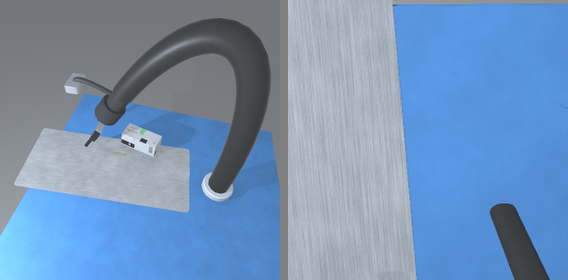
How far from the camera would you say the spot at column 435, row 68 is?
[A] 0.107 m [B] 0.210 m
B
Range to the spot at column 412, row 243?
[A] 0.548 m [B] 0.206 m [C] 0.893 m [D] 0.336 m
B
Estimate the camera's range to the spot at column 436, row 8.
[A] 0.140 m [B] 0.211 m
B
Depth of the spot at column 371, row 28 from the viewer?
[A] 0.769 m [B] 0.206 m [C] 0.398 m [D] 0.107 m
B
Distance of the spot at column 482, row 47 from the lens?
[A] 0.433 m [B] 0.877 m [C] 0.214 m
C
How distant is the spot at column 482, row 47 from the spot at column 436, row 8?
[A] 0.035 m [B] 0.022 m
A
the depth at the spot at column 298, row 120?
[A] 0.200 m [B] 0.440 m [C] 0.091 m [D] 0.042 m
A
